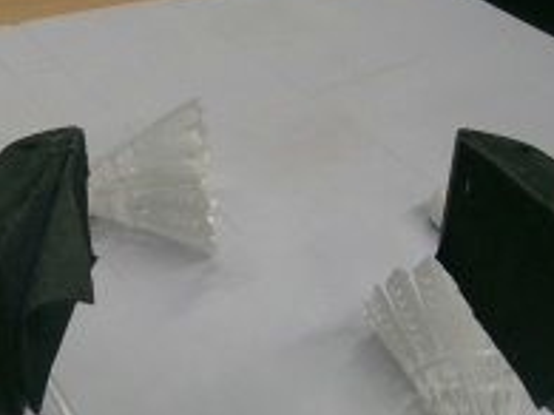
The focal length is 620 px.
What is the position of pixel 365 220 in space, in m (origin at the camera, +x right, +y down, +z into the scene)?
(0.043, 0.006, 0.313)

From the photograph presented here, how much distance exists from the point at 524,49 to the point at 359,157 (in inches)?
9.82

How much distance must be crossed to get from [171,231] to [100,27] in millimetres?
219

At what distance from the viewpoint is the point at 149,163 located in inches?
9.40

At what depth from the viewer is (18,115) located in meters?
0.316

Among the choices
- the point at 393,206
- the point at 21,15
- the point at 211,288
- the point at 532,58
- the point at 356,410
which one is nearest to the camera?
the point at 356,410

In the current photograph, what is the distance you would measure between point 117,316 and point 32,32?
0.237m

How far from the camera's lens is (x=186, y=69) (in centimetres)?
38.9

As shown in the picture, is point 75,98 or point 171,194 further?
point 75,98

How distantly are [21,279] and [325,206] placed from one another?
0.792 feet

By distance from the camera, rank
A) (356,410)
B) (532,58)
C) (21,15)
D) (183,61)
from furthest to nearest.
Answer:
(532,58), (21,15), (183,61), (356,410)

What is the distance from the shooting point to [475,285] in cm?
10.5

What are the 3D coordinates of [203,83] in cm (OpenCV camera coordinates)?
(-4.7, -7.7, 38.2)

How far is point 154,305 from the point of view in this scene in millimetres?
241

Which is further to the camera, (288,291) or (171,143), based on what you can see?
(288,291)

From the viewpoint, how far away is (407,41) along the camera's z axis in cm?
49.1

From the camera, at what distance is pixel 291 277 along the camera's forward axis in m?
0.270

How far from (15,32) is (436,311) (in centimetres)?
31.3

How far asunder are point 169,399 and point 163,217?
0.229 feet

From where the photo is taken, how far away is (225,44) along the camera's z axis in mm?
427

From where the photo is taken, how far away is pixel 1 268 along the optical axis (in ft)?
0.236

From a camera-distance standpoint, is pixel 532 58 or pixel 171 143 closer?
pixel 171 143

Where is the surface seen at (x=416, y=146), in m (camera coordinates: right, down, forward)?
(0.083, -0.037, 0.378)
